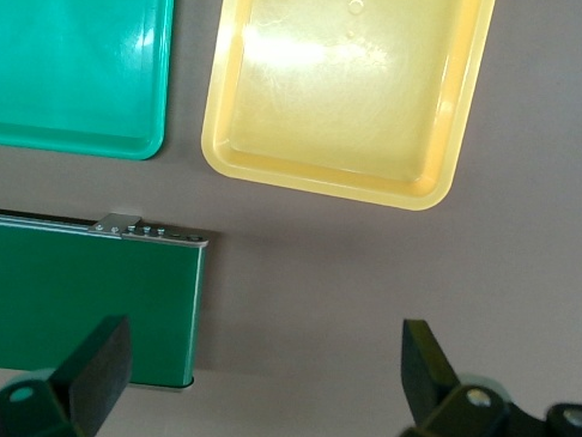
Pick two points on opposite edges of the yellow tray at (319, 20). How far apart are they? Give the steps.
True size ≈ 26.3 cm
Opposite edges: (223, 5), (483, 48)
Size in pixels = √((483 − 223)² + (48 − 5)²) = 264 px
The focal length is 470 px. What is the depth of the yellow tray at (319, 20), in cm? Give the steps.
Distance from the camera = focal length × true size / size in pixels = 470 × 26.3 / 264 = 46.8 cm
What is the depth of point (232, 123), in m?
0.50
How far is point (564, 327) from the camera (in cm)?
54.2
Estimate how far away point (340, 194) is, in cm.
49.2
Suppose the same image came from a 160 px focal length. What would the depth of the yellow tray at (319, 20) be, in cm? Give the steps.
Distance from the camera = focal length × true size / size in pixels = 160 × 26.3 / 264 = 15.9 cm
